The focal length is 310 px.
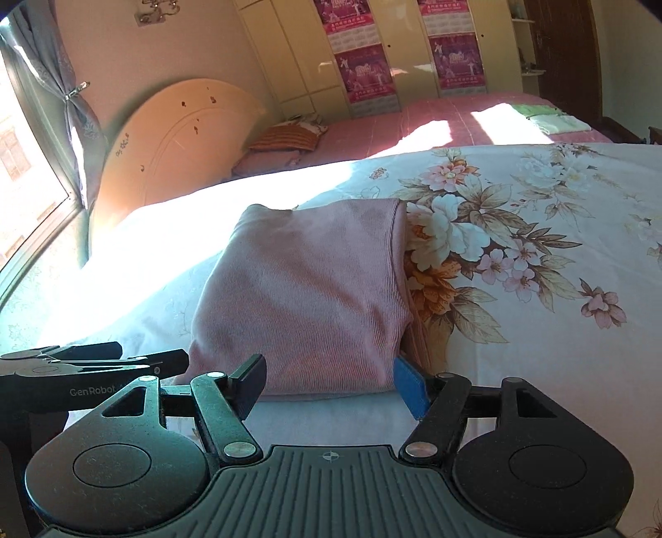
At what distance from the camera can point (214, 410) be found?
0.072 m

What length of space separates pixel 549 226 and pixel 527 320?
14.4 cm

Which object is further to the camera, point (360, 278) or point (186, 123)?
point (186, 123)

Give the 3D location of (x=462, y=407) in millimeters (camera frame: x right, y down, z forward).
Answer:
(35, 33, 73)

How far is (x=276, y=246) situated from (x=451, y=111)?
59.66 inches

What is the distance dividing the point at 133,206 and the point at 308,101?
1.797 meters

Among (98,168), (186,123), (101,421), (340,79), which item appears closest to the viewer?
(101,421)

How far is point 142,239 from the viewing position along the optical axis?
1.968ft

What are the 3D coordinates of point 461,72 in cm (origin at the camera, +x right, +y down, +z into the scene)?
(99.6, -163.0, 179.3)

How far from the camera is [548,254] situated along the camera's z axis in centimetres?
25.9

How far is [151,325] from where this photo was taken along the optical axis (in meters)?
0.394

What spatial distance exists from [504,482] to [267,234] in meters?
0.370

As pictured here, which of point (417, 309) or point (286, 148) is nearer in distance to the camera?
point (417, 309)

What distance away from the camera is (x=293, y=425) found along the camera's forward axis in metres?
0.235

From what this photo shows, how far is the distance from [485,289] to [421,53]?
7.734 feet

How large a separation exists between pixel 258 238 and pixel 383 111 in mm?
2285

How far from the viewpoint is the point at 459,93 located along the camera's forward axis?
1.918 m

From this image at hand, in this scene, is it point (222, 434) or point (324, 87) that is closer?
point (222, 434)

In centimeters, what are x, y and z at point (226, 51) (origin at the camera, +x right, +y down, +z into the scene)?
(-70.7, -158.0, 156.1)

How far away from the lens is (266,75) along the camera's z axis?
2.043 m

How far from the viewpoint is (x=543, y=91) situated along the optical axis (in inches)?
75.36

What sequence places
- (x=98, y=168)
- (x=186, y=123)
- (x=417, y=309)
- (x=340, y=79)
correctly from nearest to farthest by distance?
(x=417, y=309), (x=98, y=168), (x=186, y=123), (x=340, y=79)

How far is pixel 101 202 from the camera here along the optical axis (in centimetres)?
84.0
